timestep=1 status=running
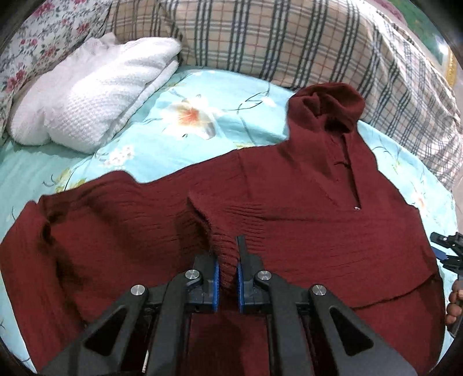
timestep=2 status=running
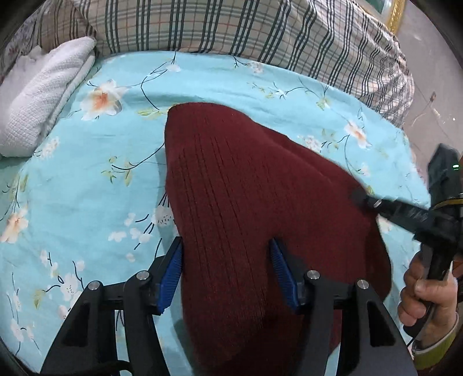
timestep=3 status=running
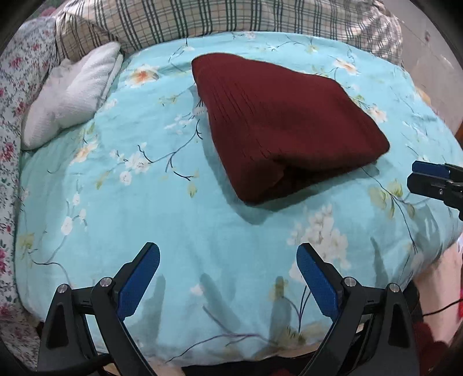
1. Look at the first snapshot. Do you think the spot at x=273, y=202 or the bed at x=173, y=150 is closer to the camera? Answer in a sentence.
Between the spot at x=273, y=202 and the bed at x=173, y=150, the one more in the foreground is the spot at x=273, y=202.
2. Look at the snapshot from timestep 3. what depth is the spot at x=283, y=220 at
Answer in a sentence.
Seen from the camera, the spot at x=283, y=220 lies at a depth of 16.3cm.
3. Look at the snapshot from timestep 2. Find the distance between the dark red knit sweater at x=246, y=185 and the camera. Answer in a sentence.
The estimated depth of the dark red knit sweater at x=246, y=185 from the camera is 12.3cm.
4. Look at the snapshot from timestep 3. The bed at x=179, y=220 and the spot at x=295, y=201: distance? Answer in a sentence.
Measured in 3D, the distance from the bed at x=179, y=220 to the spot at x=295, y=201 is 11.6cm.
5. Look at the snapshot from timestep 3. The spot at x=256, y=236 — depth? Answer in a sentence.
The distance between the lens and the spot at x=256, y=236 is 15.7cm.
